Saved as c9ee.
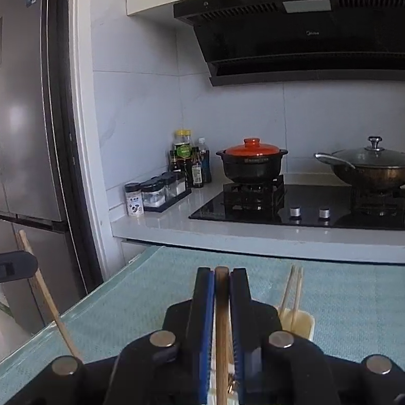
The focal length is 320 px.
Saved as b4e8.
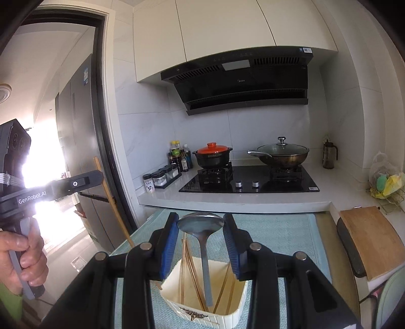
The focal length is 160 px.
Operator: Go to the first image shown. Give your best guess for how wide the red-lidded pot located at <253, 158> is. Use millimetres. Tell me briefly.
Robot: The red-lidded pot located at <253, 158> is approximately 203mm in width.
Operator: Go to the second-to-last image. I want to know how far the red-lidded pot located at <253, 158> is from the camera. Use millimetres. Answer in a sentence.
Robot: The red-lidded pot located at <253, 158> appears at a camera distance of 1026mm.
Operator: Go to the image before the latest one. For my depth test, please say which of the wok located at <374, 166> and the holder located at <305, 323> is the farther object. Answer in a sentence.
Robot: Given the wok located at <374, 166> and the holder located at <305, 323>, the farther one from the lens is the wok.
